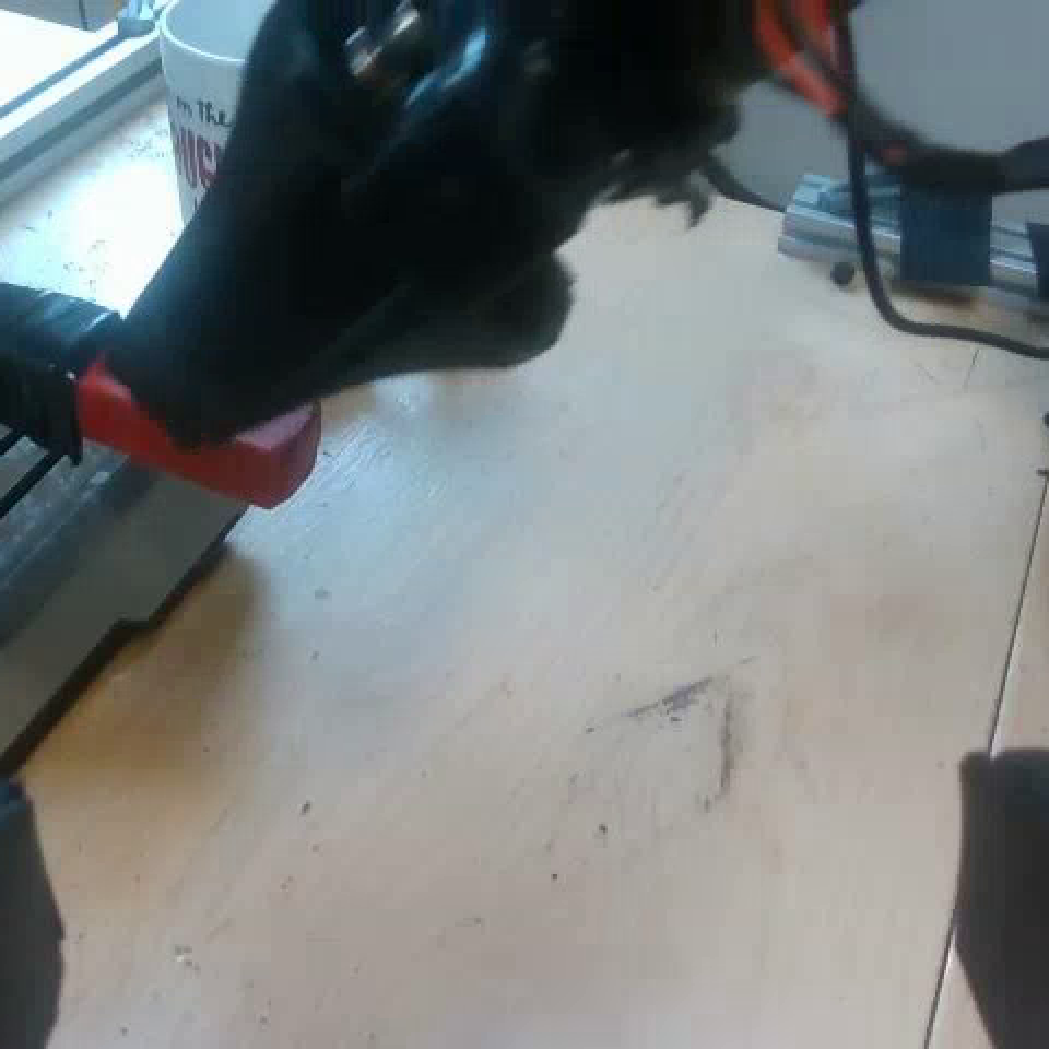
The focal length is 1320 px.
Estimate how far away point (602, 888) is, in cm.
36.4
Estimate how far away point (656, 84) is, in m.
0.180
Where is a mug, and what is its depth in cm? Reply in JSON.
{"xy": [206, 88], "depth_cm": 51.4}
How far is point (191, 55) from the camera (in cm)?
51.0
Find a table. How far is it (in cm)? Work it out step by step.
Location: (621, 656)
Edge pixels: (164, 625), (1010, 625)
Size in the image = 1010 − 164 = 846 px
True size ≈ 27.7 cm
Distance = focal length × true size ÷ size in the image = 1320 × 27.7 ÷ 846 = 43.2 cm
